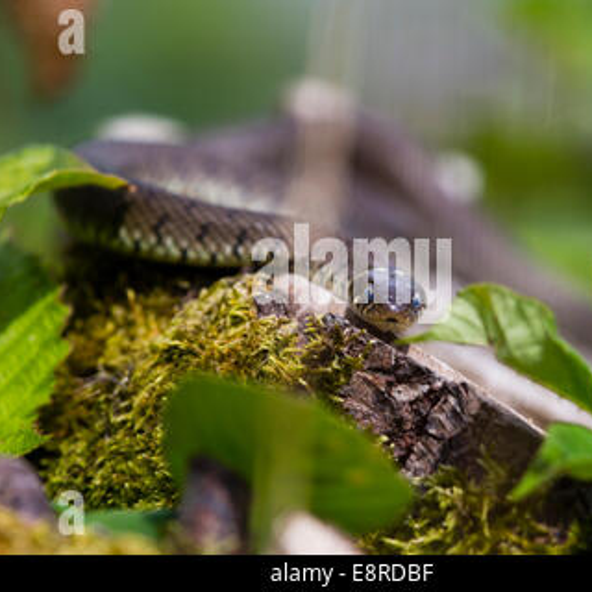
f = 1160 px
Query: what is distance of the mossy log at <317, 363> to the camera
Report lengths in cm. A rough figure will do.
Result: 29 cm.
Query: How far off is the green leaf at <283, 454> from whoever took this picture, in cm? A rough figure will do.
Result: Roughly 23 cm from the viewpoint.
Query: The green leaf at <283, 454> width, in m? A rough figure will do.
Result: About 0.03 m, judging by the image.
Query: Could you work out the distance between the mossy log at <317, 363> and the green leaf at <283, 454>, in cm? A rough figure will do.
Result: Roughly 7 cm.
